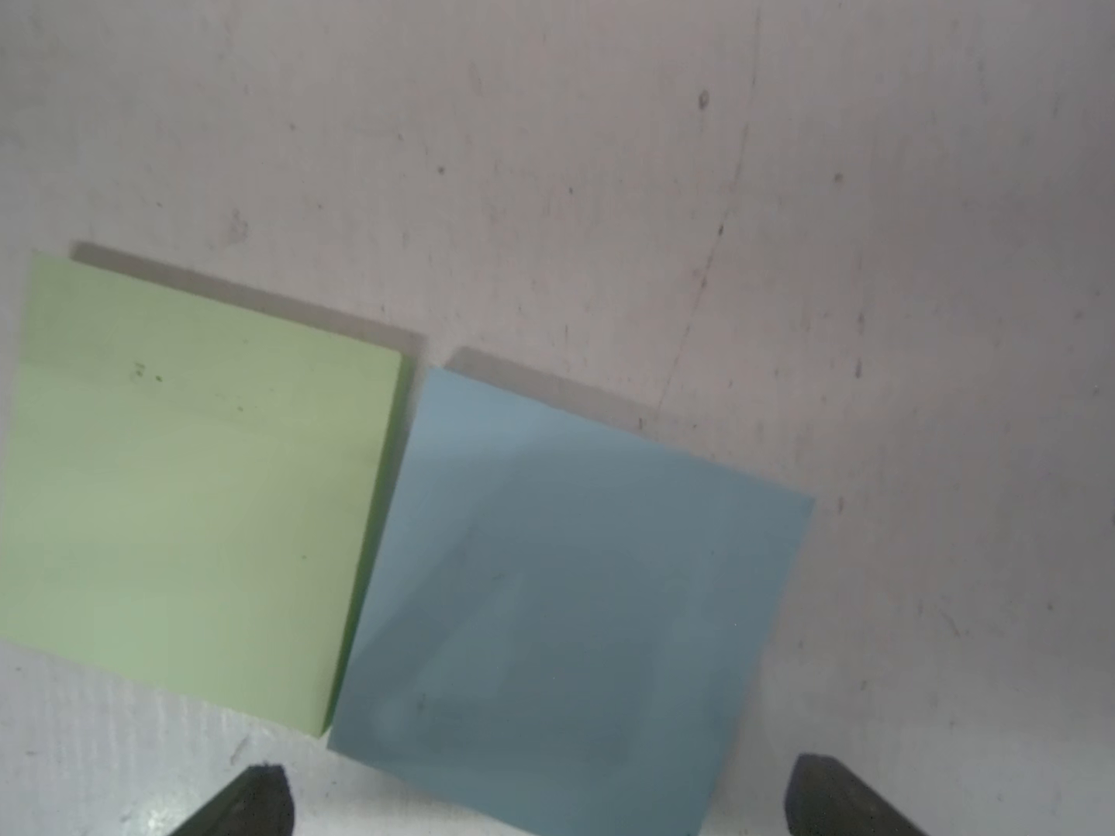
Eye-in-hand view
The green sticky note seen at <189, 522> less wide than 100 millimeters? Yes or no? yes
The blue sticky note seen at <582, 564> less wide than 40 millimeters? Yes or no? no
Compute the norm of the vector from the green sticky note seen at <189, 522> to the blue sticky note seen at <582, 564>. 79 millimeters
